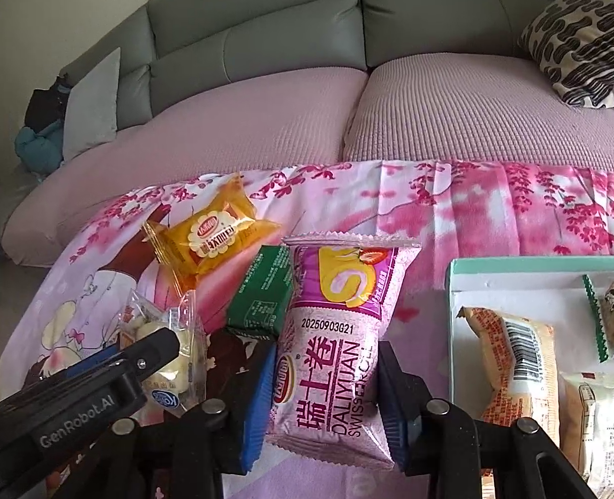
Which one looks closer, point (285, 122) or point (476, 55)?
point (285, 122)

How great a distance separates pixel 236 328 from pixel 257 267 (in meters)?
0.05

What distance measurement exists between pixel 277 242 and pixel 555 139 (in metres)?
0.36

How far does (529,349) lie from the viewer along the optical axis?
0.347 feet

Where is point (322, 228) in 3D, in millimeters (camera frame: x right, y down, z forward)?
(13, -17, 259)

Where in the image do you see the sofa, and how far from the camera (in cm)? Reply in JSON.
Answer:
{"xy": [416, 14], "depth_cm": 60.8}

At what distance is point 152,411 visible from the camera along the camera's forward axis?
180mm

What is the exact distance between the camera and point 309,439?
92 millimetres

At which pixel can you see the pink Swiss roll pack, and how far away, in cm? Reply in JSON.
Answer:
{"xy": [341, 349], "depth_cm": 10.3}

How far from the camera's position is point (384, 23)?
65.7 cm

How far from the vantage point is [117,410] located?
8.4 centimetres

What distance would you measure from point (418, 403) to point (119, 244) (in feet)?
1.21

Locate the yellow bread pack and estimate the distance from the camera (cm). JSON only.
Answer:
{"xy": [213, 237], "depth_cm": 23.5}

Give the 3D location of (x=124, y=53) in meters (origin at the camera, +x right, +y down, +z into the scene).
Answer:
(-0.748, -0.808, 0.905)

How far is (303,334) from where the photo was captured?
0.11 m

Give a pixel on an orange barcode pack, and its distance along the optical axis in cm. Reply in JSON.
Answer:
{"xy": [516, 359], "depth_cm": 10.5}

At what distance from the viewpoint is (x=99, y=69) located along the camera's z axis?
0.89 metres

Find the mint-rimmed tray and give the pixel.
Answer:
(455, 324)

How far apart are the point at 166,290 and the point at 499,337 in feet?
0.83

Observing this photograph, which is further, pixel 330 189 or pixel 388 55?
pixel 388 55

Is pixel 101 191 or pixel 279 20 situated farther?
pixel 279 20

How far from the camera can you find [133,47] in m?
0.90

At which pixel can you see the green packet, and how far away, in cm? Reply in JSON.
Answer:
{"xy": [261, 294], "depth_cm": 20.0}
